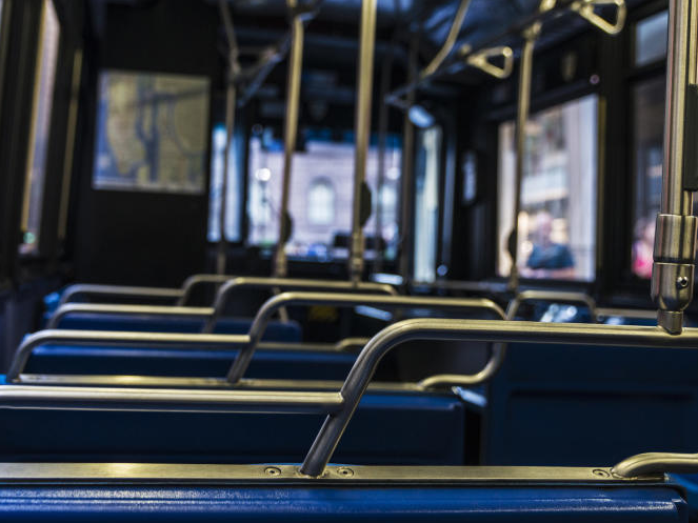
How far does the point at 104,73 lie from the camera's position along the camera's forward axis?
15.7ft

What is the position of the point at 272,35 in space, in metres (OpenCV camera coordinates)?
(-0.59, -1.72, 5.75)

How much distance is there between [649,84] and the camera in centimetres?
459

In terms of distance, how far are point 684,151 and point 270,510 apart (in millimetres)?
625

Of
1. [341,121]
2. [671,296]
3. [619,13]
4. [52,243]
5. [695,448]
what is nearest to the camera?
[671,296]

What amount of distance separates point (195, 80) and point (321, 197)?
5029 mm

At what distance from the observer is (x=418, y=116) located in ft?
19.9

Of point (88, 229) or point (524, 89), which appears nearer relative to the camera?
point (524, 89)

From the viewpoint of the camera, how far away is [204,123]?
16.0 ft

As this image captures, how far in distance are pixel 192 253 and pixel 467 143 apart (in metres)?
2.83

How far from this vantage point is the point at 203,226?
492cm

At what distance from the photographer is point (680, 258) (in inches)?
35.6

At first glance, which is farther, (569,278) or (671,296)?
(569,278)

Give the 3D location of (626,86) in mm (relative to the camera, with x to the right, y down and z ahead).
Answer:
(1675, -1057, 4676)

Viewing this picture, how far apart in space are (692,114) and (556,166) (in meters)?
5.16

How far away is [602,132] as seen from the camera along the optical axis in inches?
186

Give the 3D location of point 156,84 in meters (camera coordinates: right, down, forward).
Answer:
(-1.25, -1.15, 4.86)

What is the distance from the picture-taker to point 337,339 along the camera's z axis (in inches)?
231

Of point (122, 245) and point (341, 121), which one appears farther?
point (341, 121)

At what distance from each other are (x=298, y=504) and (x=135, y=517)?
0.14 metres

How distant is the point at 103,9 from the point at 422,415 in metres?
4.57

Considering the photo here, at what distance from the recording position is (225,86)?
19.4 feet

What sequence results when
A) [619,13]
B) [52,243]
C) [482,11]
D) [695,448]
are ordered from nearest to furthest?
[695,448]
[619,13]
[52,243]
[482,11]
